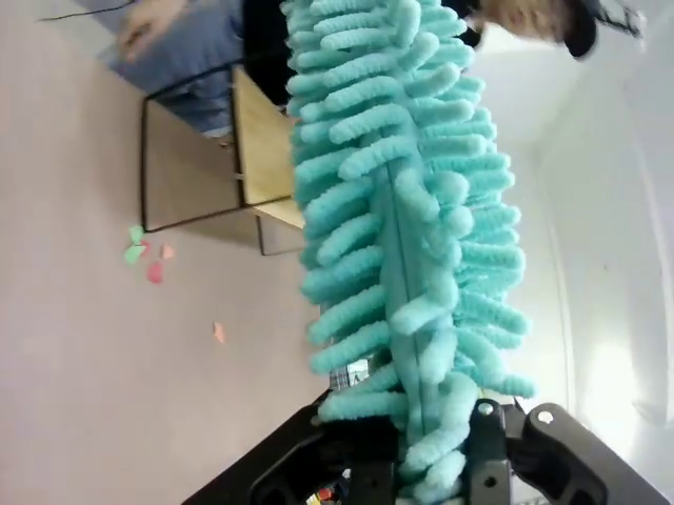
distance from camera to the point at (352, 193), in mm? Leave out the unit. 110
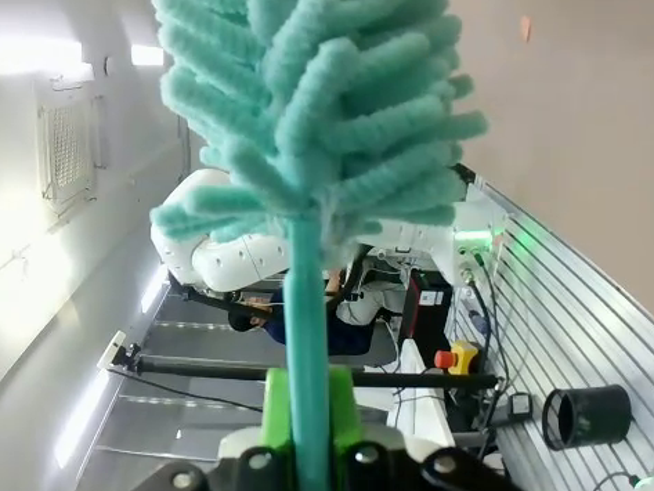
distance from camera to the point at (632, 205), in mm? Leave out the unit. 390
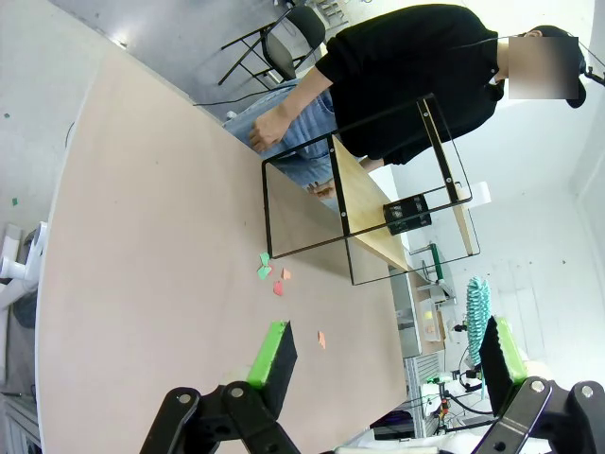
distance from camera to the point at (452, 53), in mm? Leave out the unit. 739
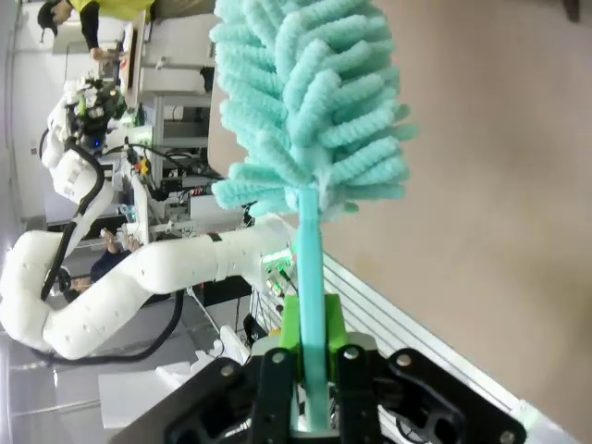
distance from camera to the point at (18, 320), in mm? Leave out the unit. 484
